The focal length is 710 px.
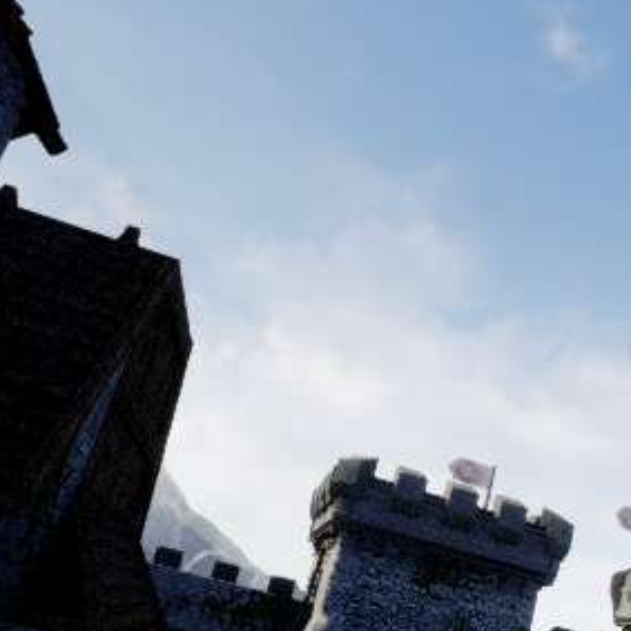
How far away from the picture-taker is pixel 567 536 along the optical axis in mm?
31775

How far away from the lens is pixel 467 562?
102ft

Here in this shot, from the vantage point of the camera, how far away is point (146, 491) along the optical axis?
11.8 metres

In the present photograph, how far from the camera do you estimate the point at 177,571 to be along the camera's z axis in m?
32.6

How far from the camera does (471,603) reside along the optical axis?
3077 centimetres

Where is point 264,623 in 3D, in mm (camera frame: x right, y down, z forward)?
(-2272, 14405, 32071)

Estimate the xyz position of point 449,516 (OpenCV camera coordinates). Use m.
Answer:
(6.23, 9.33, 31.29)

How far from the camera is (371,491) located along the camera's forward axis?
3180 cm

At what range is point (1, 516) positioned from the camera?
6335 mm

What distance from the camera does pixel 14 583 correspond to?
247 inches

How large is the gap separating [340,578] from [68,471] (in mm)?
26143

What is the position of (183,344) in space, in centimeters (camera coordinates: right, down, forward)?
(-190, 54, 1126)

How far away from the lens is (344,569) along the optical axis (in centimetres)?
3086

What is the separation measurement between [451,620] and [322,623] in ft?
19.5
